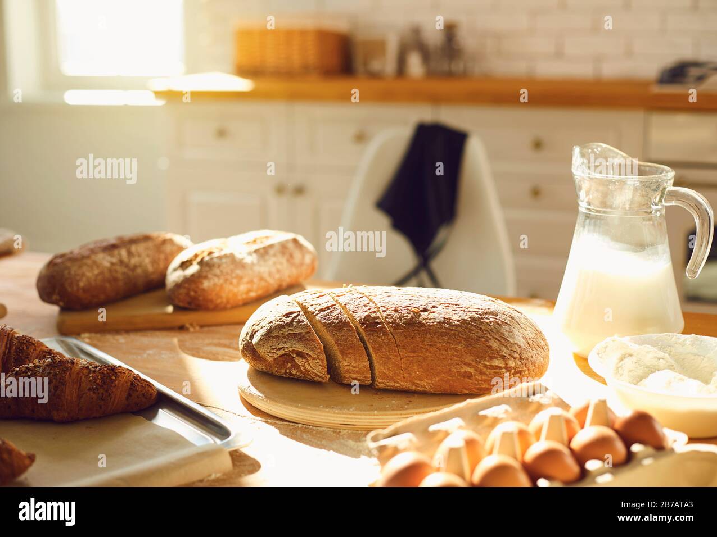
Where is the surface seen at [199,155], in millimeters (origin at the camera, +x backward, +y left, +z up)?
(-3207, 656, 467)

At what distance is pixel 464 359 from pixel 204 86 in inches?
101

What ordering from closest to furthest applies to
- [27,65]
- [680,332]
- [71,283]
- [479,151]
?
[680,332] → [71,283] → [479,151] → [27,65]

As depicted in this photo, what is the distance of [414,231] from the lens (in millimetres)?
2034

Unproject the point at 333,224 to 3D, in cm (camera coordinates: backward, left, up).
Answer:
(-302, 10, 17)

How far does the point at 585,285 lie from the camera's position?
1.02 metres

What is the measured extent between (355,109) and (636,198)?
2.06 meters

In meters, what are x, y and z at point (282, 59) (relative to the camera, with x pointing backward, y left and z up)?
(-3.29, 0.32, 0.89)

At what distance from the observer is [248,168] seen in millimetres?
3127

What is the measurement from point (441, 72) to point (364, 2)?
0.55 meters

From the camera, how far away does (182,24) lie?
3.98 metres

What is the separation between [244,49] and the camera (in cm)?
339

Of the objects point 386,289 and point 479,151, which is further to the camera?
point 479,151

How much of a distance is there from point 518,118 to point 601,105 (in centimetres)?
29

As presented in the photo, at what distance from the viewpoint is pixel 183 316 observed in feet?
4.19

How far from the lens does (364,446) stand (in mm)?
809

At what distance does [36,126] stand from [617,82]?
3.32 metres

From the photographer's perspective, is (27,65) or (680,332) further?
(27,65)

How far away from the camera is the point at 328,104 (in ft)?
9.72

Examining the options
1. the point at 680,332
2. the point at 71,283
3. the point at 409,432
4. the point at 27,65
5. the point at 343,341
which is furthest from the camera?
the point at 27,65

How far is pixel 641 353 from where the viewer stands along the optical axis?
2.86ft

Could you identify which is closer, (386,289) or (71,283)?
(386,289)

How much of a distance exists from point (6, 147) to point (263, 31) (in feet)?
7.40
